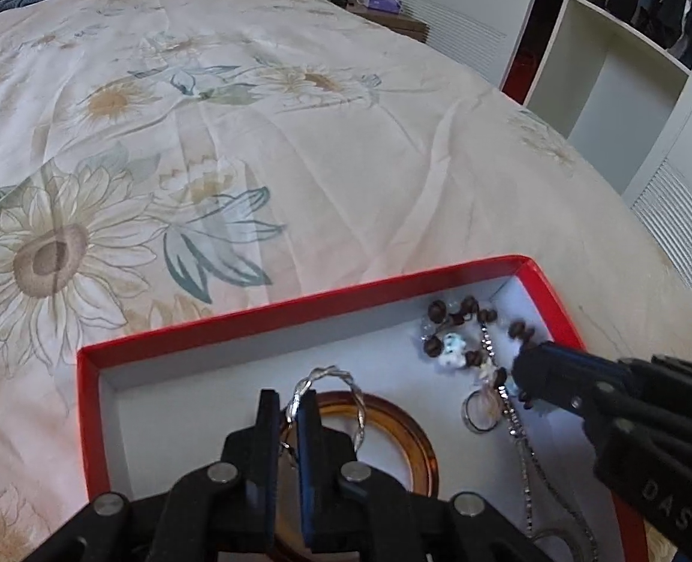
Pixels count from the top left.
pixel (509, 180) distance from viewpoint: 0.271 meters
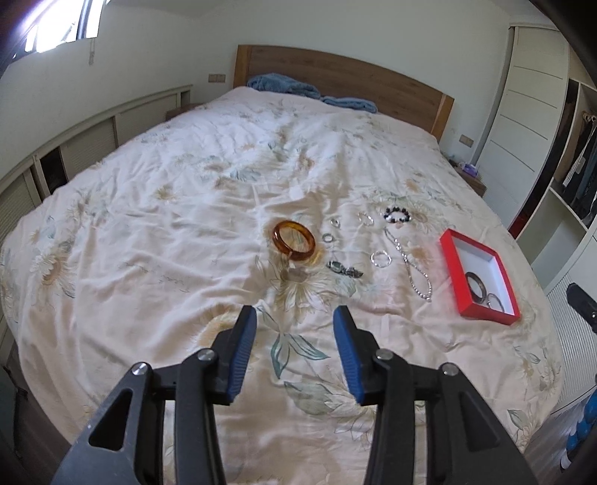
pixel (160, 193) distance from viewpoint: 0.423 meters
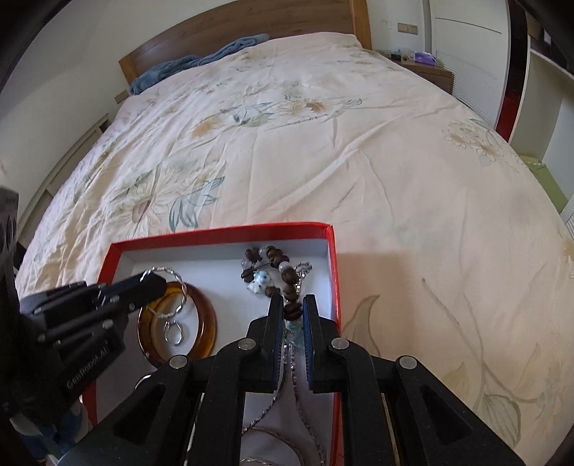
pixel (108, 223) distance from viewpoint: 0.241 meters
